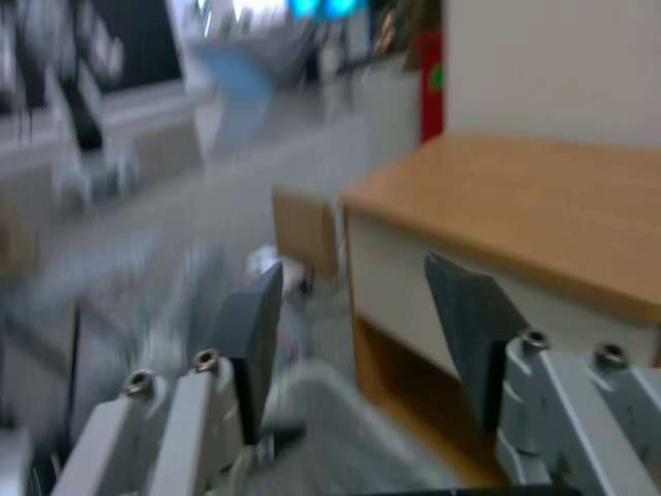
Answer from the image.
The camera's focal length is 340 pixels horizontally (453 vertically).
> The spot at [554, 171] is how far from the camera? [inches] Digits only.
18.8
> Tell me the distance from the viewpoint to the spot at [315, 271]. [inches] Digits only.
49.1
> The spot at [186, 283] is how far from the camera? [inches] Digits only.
31.7
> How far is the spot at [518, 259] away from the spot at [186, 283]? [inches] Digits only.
28.1
